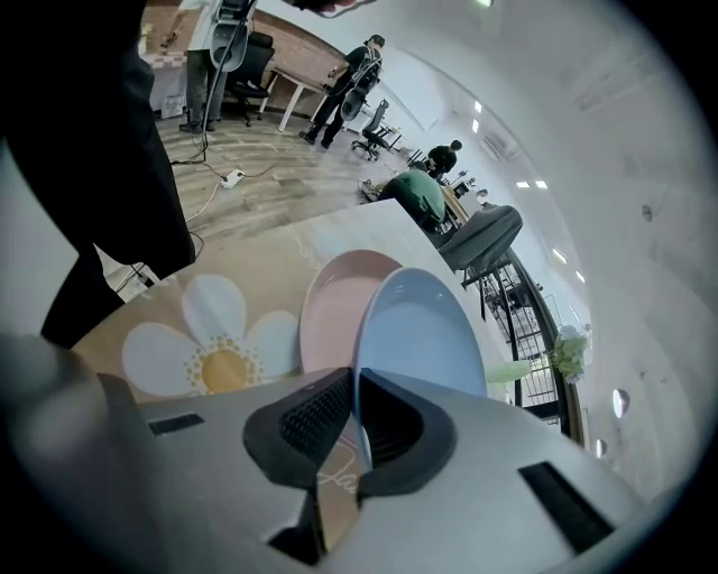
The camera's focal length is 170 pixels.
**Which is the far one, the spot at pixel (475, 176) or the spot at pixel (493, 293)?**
The spot at pixel (475, 176).

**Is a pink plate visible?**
Yes.

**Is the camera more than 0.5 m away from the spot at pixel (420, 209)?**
Yes.

